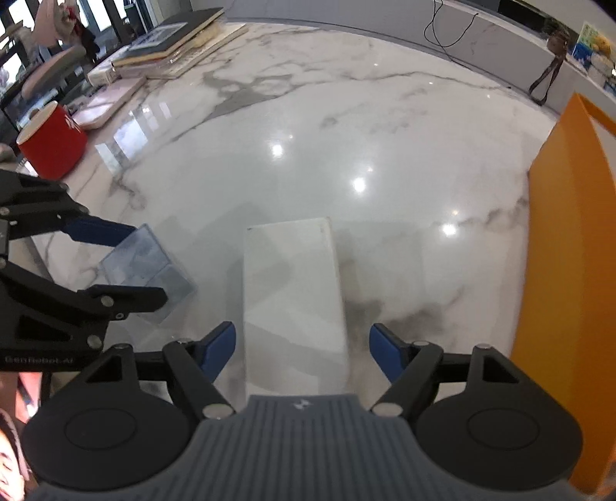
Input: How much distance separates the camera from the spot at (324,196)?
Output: 9.0 inches
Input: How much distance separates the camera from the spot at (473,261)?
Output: 7.7 inches
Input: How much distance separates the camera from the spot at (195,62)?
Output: 14.4 inches
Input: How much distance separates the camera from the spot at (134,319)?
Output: 7.7 inches
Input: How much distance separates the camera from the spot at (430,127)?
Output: 10.3 inches
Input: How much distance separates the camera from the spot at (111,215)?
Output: 9.5 inches
